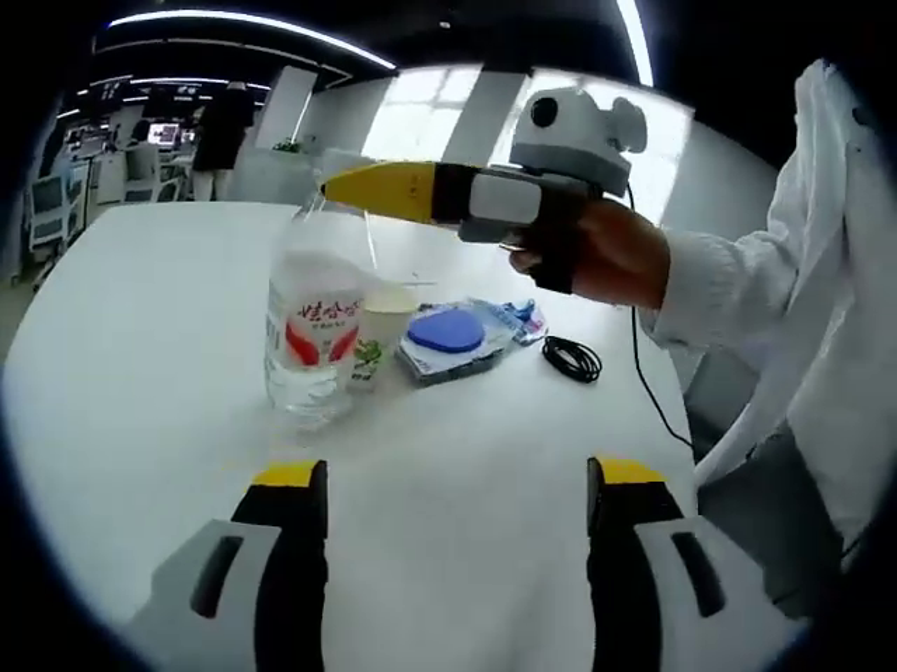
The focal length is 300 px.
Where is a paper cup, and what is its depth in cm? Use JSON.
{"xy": [387, 308], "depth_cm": 20.5}
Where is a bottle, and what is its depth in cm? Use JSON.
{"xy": [316, 290], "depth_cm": 12.9}
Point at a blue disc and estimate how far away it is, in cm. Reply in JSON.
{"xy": [453, 329], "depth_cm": 36.7}
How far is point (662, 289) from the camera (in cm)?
17.1
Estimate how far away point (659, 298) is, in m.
0.18
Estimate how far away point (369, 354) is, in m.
0.22
